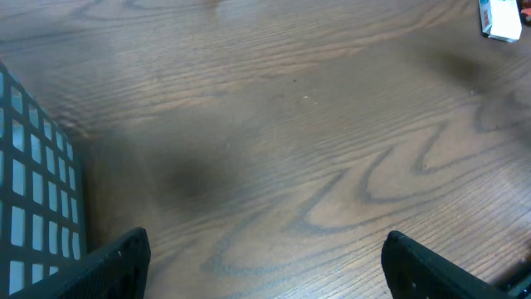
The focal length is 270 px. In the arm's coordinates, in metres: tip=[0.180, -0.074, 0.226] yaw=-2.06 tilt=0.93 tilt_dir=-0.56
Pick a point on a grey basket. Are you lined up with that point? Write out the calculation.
Grey basket: at (43, 239)
Spot straight below the gripper: (248, 273)
Error right in the image ≈ -0.157 m
Error up in the image ≈ 0.017 m
Image right, in the arm's axes = (cos(yaw), sin(yaw)) = (cos(-2.06), sin(-2.06)) = (-0.470, -0.883)
Image up, in the arm's axes = (-sin(yaw), cos(yaw)) = (0.883, -0.470)
Move = error right * image right + error up * image up = -0.157 * (-0.470, -0.883) + 0.017 * (0.883, -0.470) = (0.089, 0.131) m
New position = tip + move = (0.180, -0.074) + (0.089, 0.131) = (0.269, 0.057) m
Length of the move = sqrt(0.089^2 + 0.131^2) = 0.158 m
Lined up (within 0.02 m)? 0.158 >= 0.02, so no
